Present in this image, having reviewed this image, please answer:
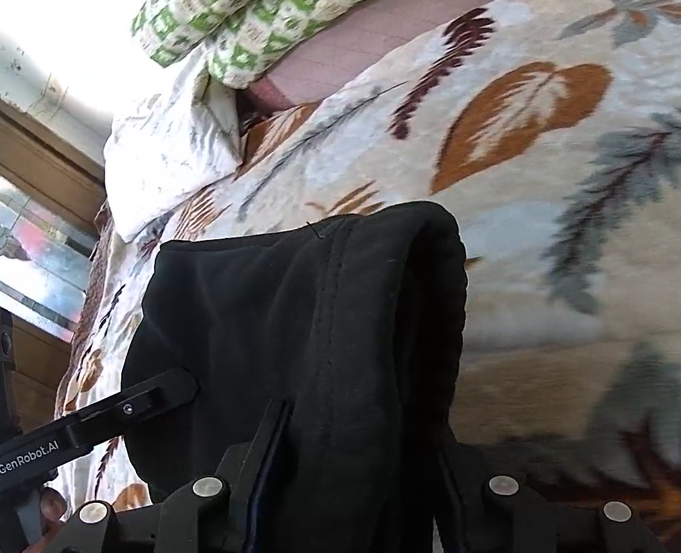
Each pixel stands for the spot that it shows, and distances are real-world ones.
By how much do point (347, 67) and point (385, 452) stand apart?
53.3 centimetres

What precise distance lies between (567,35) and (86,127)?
1.442m

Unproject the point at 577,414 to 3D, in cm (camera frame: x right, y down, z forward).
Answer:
(9.9, 5.6, 13.6)

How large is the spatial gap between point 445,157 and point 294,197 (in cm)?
17.7

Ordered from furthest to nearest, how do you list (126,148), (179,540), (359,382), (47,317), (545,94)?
(47,317) → (126,148) → (545,94) → (359,382) → (179,540)

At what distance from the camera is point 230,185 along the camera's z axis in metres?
0.580

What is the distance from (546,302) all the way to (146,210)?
688mm

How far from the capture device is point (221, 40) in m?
0.465

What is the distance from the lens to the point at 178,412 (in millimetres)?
196

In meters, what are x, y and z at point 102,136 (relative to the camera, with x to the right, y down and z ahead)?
(-0.859, -0.522, 1.181)

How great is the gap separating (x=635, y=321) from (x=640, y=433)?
50mm

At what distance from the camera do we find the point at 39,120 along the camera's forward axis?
99.4 cm

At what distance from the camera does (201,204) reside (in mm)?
612

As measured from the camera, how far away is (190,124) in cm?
55.3

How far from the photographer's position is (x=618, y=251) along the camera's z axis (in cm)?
15.9

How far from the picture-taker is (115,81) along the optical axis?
3.231 ft

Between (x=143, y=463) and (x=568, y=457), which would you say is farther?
(x=143, y=463)

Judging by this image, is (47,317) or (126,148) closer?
(126,148)

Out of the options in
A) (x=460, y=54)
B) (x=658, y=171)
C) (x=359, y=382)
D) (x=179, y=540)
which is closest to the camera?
(x=179, y=540)

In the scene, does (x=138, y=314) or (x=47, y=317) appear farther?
(x=47, y=317)

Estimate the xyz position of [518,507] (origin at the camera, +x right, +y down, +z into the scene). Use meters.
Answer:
(0.036, 0.046, 0.064)

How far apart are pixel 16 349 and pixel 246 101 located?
1.009 metres

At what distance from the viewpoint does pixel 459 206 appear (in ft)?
0.807
